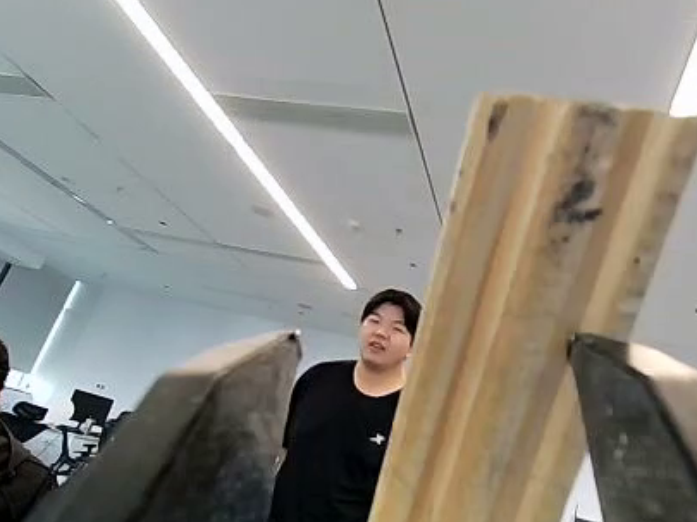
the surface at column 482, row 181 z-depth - 0.102 metres
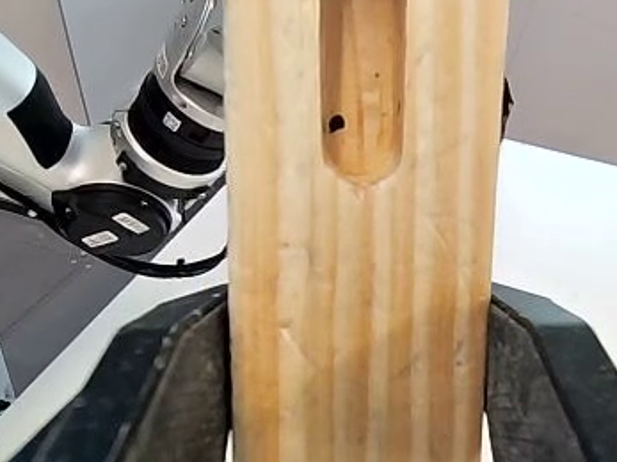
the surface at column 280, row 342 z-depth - 0.081 metres
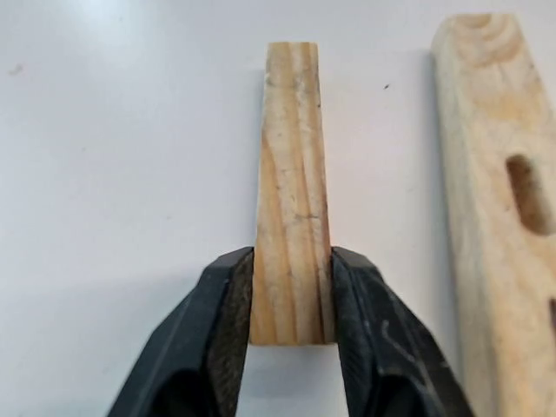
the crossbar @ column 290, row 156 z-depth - 0.108 metres
